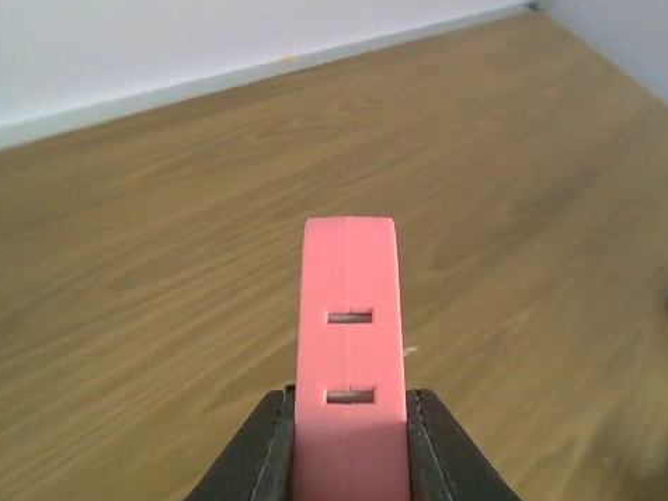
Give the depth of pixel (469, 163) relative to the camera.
20.0 inches, roughly.

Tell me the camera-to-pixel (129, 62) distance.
Somewhere near 15.4 inches.

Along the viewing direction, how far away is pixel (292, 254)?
Roughly 14.9 inches from the viewpoint.

